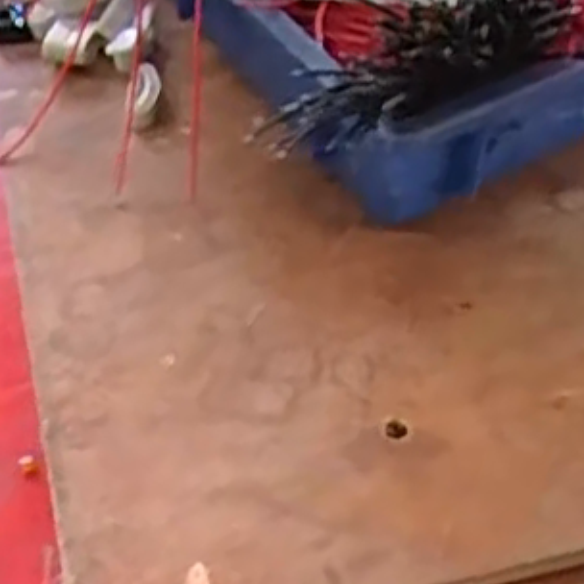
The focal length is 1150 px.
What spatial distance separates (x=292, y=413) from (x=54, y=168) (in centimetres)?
20.4

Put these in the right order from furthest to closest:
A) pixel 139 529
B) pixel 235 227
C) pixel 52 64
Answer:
pixel 52 64, pixel 235 227, pixel 139 529

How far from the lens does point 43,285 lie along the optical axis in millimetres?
566

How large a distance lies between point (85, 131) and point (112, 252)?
88 mm

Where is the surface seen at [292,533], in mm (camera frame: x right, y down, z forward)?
(0, 98, 474)

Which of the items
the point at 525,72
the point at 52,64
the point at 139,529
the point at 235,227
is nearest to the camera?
the point at 139,529

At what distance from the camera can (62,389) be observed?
20.50 inches

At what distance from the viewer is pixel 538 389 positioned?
1.704 ft

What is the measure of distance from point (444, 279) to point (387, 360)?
0.185 ft

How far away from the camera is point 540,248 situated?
57.3 cm

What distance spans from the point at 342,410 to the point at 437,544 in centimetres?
7.4

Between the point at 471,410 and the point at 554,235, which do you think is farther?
the point at 554,235

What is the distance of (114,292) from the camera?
1.840 ft

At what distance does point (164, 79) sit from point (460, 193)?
0.628 feet

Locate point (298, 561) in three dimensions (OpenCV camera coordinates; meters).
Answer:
(0.002, 0.108, 0.465)

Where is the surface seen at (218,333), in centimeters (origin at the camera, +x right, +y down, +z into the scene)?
(-3.5, 1.9, 54.1)

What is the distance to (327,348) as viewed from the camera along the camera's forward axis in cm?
53.5

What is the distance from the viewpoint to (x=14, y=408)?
1.735 feet

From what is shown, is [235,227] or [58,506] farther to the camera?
[235,227]

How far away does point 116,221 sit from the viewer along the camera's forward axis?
591mm

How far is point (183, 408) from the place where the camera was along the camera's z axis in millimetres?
514

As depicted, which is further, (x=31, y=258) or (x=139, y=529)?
(x=31, y=258)

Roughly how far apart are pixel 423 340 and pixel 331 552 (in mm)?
115
